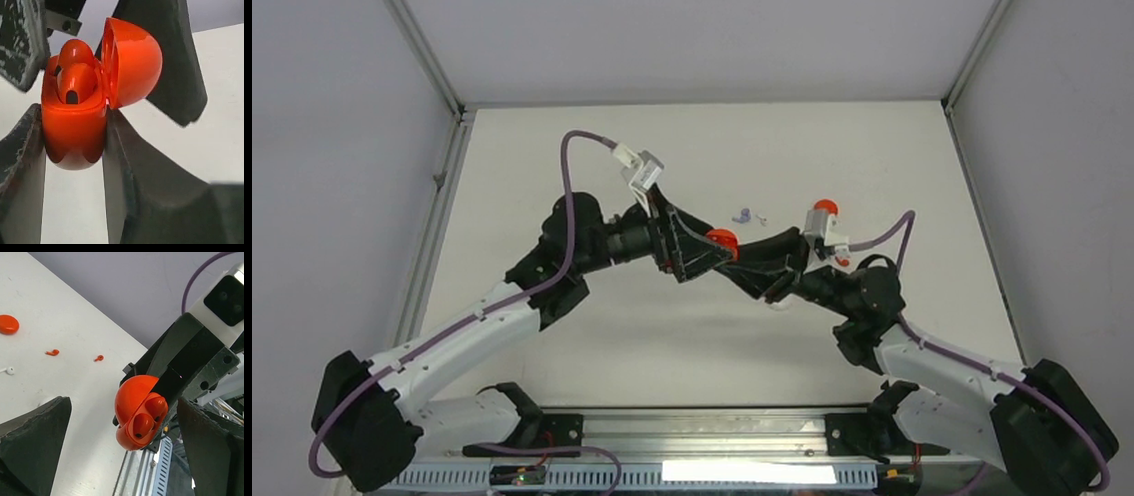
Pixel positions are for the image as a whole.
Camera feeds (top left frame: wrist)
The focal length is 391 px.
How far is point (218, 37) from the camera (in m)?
0.788
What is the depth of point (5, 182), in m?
0.075
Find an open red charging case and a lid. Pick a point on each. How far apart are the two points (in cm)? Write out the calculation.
Open red charging case: at (76, 114), depth ≈ 11.2 cm
Lid: at (133, 65), depth ≈ 11.3 cm
Gap across the image ≈ 2.2 cm
Depth gap = 11.3 - 11.2 = 0.1 cm
Total distance = √(gap across the image² + depth gap²) = √(2.2² + 0.1²) = 2.2 cm
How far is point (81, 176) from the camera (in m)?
0.486
